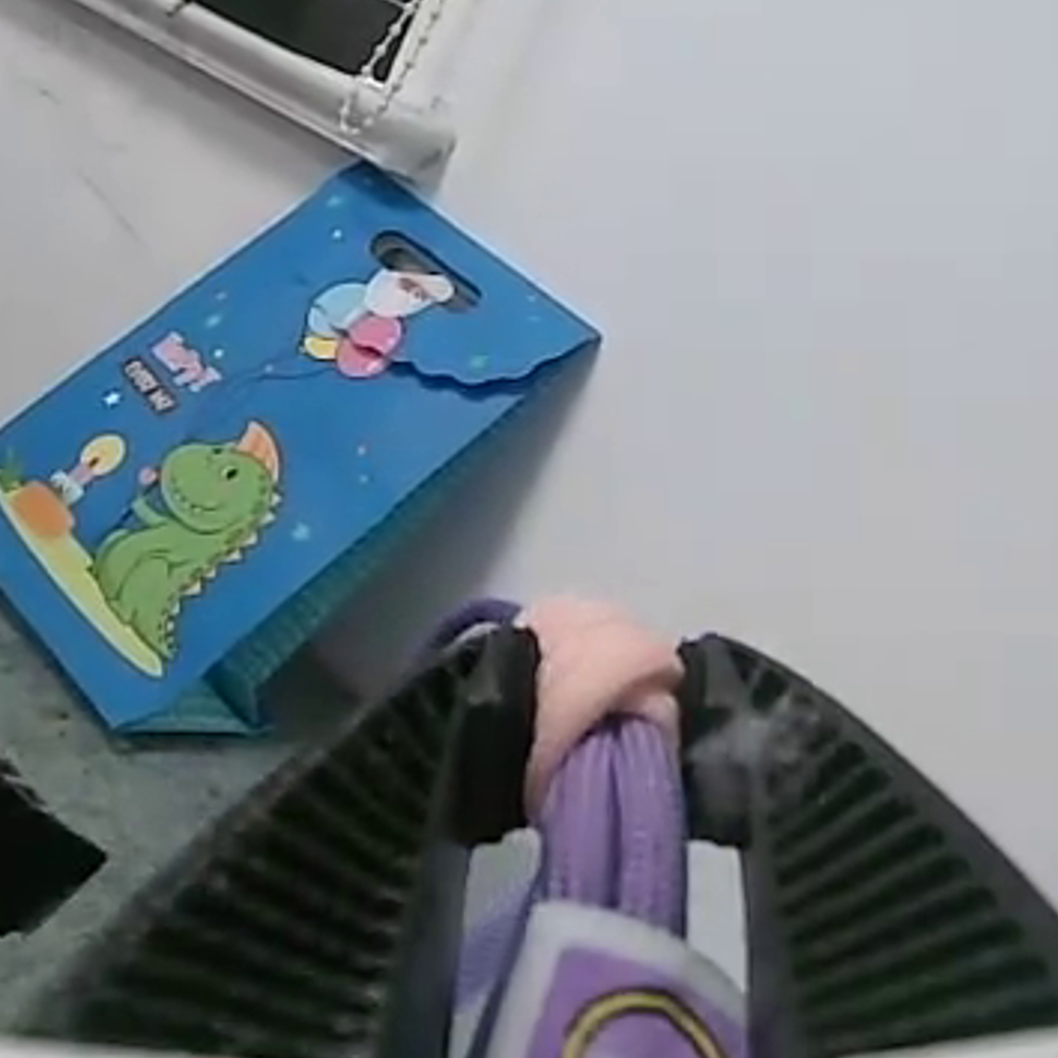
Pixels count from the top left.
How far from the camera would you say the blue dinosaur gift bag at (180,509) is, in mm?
~588 millimeters.
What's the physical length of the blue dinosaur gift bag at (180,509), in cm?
~25.7 centimeters.
